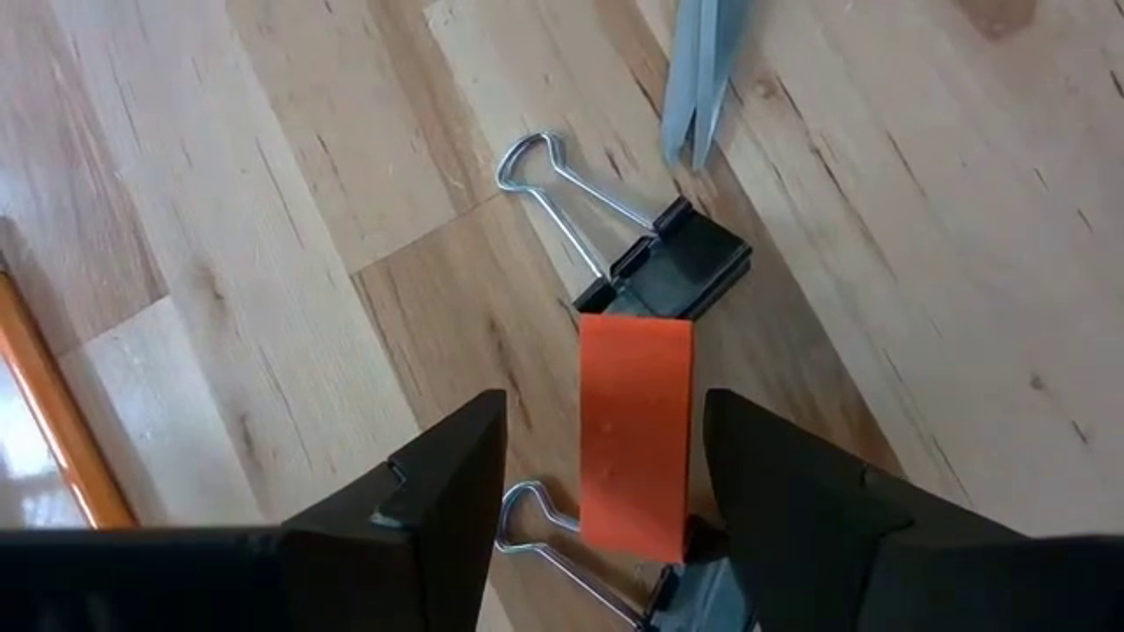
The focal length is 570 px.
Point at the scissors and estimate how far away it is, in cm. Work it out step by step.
Location: (708, 28)
Endpoints: (670, 74), (726, 86)
Apparent span = sqrt((726 - 670)^2 + (86 - 74)^2) = 57 px
Physical span ≈ 1.3 cm
Distance from the camera = focal length * physical span / apparent span = 570 * 1.3 / 57 = 13.0 cm
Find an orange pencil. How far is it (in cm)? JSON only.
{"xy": [88, 476], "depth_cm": 13.7}
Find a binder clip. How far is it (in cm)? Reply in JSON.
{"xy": [680, 265], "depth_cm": 11.5}
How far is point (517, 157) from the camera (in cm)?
13.1
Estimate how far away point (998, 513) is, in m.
0.11
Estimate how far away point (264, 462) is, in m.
0.14
